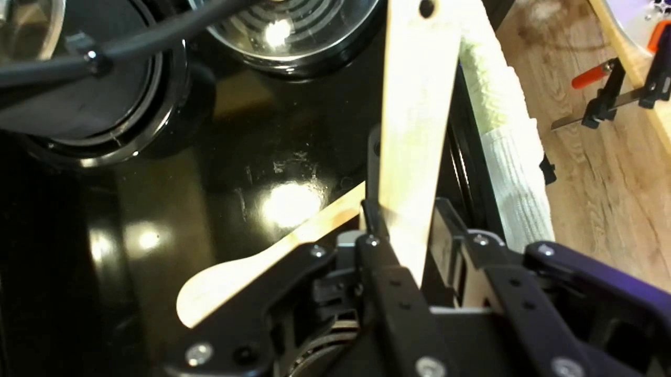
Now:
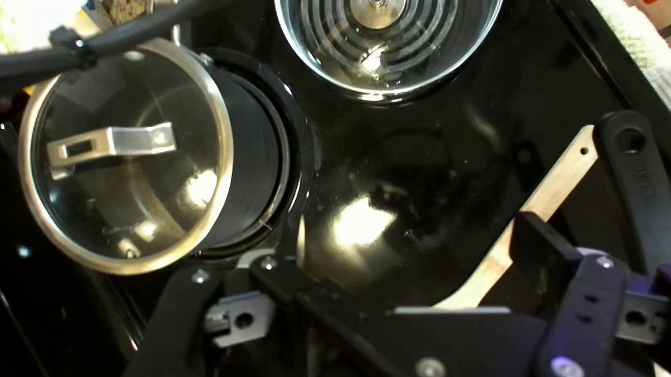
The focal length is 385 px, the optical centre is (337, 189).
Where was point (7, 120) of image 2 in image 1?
out of view
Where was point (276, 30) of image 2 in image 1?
out of view
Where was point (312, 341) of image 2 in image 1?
on the gripper
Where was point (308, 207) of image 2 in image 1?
[159, 138]
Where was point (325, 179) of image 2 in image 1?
[185, 119]
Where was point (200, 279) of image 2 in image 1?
on the gripper
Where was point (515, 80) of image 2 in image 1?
[371, 87]
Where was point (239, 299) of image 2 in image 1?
on the gripper
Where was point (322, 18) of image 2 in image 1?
out of view
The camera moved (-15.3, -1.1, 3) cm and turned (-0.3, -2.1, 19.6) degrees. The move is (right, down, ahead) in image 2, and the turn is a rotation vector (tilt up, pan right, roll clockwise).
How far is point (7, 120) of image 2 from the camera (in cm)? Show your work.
In image 1: out of view, so can't triangulate
Depth ≈ 44.6 cm
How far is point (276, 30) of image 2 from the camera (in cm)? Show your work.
In image 1: out of view, so can't triangulate
Depth ≈ 39.5 cm
